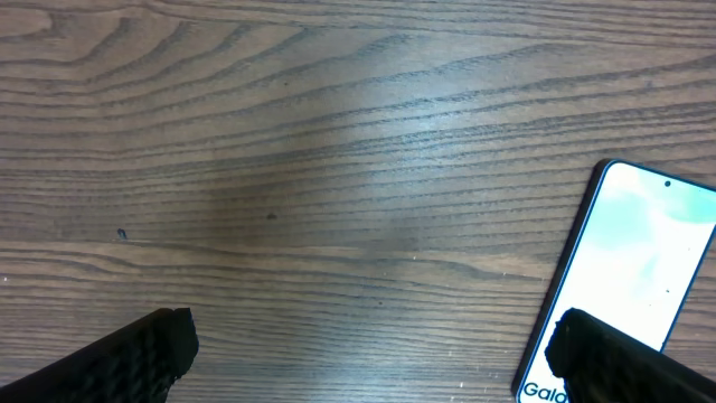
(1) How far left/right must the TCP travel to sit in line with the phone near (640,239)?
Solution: Approximately 16.1cm right.
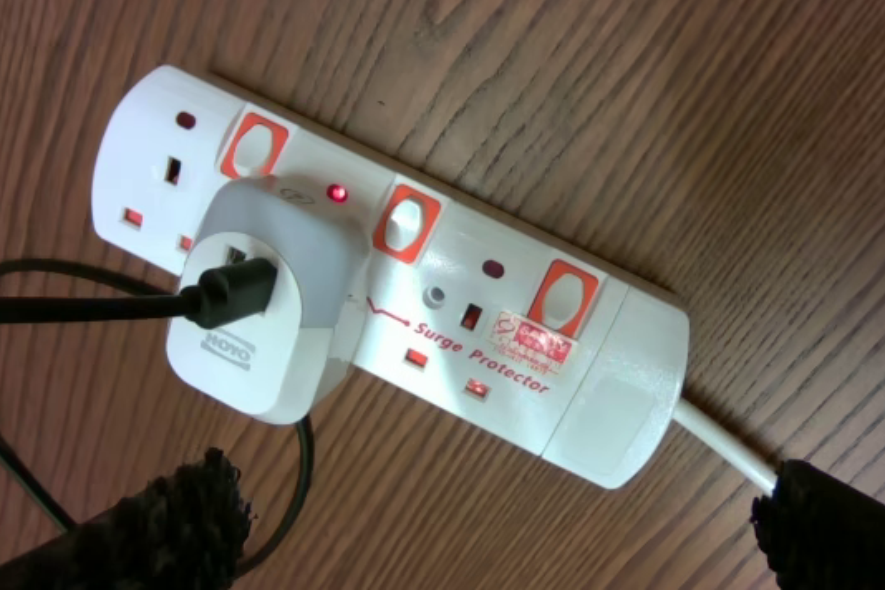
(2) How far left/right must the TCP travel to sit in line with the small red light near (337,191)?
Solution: Approximately 5.6cm left.
